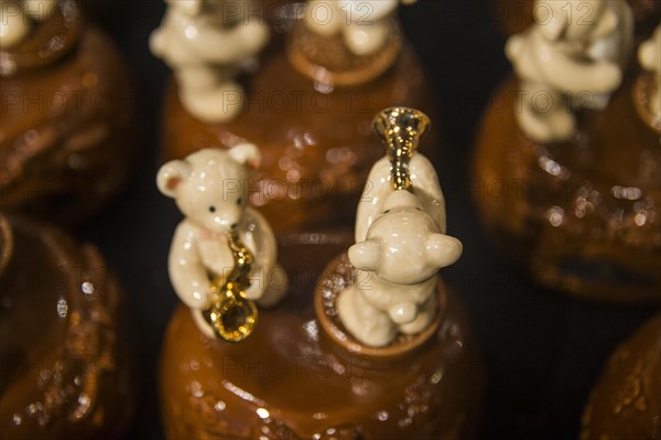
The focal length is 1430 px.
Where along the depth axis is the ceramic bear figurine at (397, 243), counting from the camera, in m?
0.342 m
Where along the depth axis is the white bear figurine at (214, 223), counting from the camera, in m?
0.367 m
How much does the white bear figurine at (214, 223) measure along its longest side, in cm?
4.9 cm
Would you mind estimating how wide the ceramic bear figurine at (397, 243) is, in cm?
2.6 cm
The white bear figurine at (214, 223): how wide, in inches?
0.9 in
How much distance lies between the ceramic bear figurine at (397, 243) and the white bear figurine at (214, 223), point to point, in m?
0.053 m
